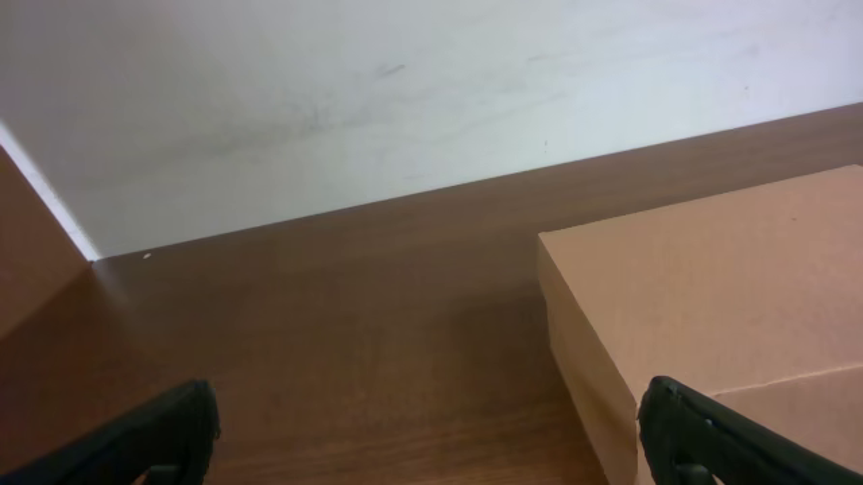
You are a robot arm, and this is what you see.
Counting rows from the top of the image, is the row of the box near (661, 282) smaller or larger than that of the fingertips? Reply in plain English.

The row number is smaller for the box near (661, 282).

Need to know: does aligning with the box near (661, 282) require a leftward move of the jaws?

No.

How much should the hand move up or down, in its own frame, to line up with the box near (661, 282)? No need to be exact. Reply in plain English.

For the arm to point straight at the box near (661, 282), its up/down shift in gripper coordinates is 4 cm down.

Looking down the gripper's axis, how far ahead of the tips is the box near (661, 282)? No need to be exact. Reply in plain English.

Along where the gripper points, the separation between its tips and the box near (661, 282) is 12 cm.

